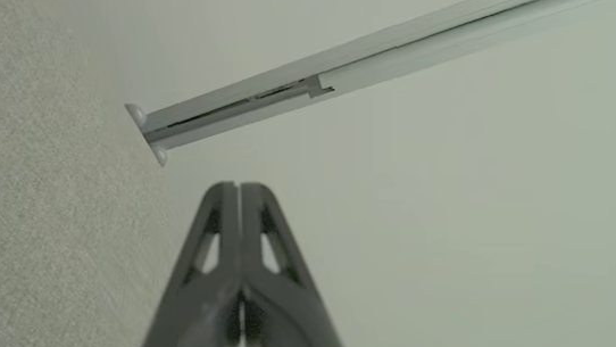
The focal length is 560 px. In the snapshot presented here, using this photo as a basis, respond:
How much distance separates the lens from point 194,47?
0.74 meters

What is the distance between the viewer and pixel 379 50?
0.76m

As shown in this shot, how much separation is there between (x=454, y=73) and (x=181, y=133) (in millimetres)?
396

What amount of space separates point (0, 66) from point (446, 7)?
58.8 centimetres

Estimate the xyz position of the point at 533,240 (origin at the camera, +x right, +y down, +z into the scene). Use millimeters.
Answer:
(361, 108, 935)

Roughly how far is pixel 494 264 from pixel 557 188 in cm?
17.0

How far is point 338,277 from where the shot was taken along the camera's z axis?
0.98 meters

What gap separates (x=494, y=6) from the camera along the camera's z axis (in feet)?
2.39

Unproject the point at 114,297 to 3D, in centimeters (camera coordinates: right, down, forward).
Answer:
(-10.7, 6.9, 30.2)

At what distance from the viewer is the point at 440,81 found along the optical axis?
77.7 centimetres

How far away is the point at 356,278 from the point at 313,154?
10.41 inches

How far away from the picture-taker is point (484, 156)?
844mm

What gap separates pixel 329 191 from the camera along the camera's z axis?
0.88m

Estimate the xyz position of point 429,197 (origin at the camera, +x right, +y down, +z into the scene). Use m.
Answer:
(0.186, 0.037, 0.885)

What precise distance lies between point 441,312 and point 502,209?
0.24 meters

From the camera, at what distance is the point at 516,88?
2.570ft

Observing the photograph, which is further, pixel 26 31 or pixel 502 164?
pixel 502 164

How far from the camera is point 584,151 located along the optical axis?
0.84 meters

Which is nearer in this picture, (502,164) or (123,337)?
(123,337)

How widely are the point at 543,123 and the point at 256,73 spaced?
0.41 metres

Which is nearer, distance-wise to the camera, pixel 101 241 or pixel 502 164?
pixel 101 241
